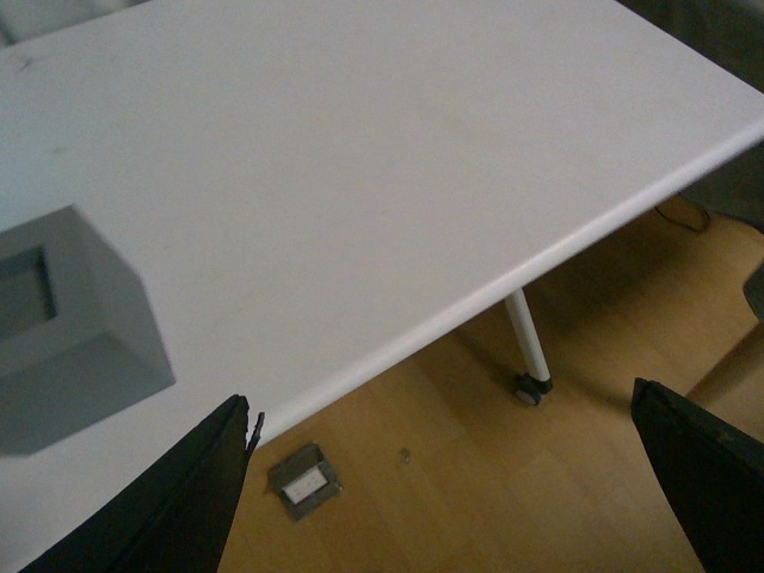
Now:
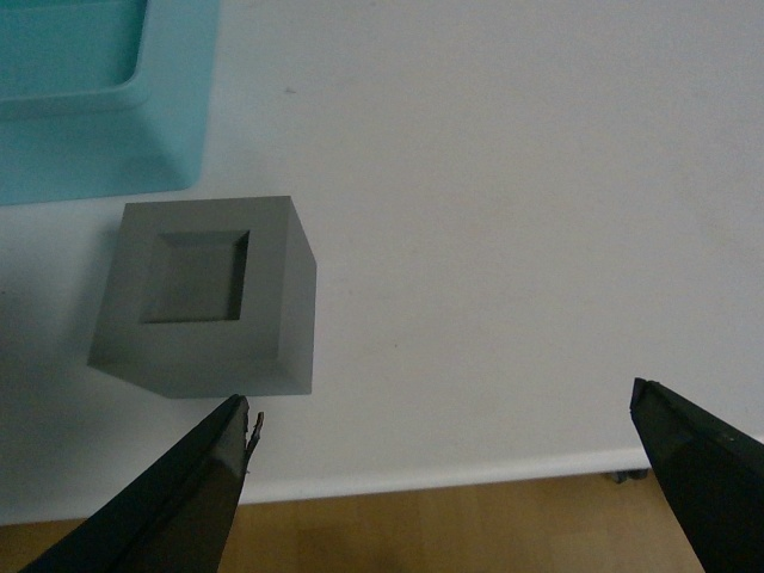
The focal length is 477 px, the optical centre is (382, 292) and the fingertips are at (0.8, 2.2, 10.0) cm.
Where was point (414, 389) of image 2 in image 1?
[272, 336]
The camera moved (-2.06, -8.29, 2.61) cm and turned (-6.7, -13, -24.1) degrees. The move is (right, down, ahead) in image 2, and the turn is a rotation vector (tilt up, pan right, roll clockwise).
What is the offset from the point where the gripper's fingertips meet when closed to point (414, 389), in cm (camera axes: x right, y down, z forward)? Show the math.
In image 1: (272, 336)
Lens distortion: small
Without the rotation = (272, 336) rotated by (6.7, 13, 24.1) degrees = (383, 256)
Disparity in y = 256 - 389 = -133 px
Pixels from centre = 256 - 292 = -36 px
Depth = (focal length * move down - pixels from centre * move ahead) / disparity = (477 * (-8.29) - (-36) * 2.61) / (-133) = (-3954.33 - (-93.96)) / (-133) = -3860.37 / (-133) = 29.0 cm
Right of the camera = (x - centre x) * depth / focal length = (414 - 382) * 29.0 / 477 = 1.9 cm
Down from the camera = (y - centre y) * depth / focal length = (389 - 292) * 29.0 / 477 = 5.9 cm
From the fingertips = (right, down, depth) - fingertips = (1.9, 5.9, 29.0) - (0.8, 2.2, 10.0) = (1.1, 3.7, 19.0) cm
Would closing now pinch that exact spot? no
